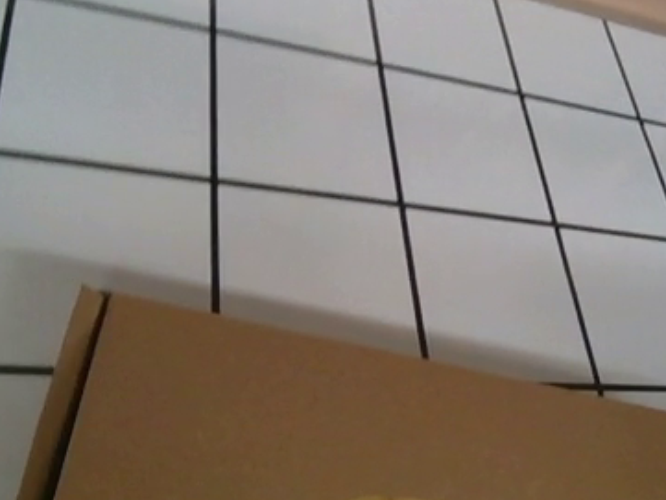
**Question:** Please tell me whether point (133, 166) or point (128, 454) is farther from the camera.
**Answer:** Point (133, 166)

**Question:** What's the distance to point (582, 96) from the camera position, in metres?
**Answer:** 0.492 m

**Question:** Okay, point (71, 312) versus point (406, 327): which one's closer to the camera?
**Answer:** Point (71, 312)

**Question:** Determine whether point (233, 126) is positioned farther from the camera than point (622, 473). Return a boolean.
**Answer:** True

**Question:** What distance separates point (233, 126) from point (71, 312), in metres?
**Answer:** 0.129 m

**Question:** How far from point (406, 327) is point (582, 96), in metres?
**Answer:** 0.241 m

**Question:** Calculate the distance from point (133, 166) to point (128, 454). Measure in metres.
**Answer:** 0.146 m

